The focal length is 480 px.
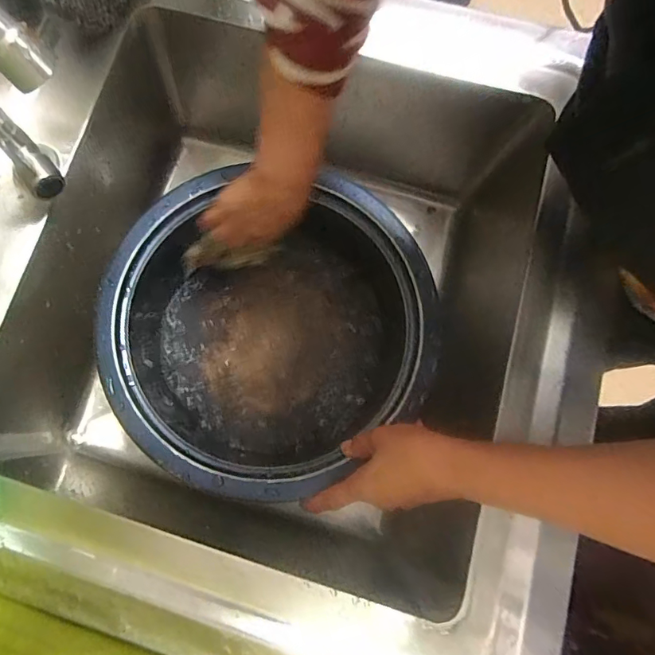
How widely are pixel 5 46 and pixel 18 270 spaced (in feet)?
0.876

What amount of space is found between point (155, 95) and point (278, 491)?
511 mm

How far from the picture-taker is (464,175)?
60.0 cm

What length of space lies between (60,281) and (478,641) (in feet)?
1.785

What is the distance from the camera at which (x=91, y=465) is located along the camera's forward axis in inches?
20.73

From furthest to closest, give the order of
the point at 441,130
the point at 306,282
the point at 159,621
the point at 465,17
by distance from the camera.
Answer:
1. the point at 306,282
2. the point at 441,130
3. the point at 465,17
4. the point at 159,621

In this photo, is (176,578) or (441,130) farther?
(441,130)

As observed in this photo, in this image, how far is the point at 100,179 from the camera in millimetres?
599

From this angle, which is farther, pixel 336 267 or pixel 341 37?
pixel 336 267

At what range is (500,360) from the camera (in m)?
0.578

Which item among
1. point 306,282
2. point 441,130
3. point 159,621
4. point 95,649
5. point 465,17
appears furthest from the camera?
point 306,282

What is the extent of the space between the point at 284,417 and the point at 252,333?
4.28 inches

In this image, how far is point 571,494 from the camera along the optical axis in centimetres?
31.3

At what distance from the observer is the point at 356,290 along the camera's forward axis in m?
0.596

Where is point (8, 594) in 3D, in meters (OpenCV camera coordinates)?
(-0.238, 0.198, 0.330)

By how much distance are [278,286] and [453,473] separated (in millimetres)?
325

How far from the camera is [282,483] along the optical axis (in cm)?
43.4

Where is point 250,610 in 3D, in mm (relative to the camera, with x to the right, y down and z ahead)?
(-59, 204, 347)

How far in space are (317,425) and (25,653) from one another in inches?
13.16

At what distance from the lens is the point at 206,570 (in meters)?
0.353

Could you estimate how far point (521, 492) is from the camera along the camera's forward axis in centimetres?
33.0

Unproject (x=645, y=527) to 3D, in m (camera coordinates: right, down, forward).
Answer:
(0.167, 0.107, 0.288)

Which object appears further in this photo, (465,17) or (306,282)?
(306,282)
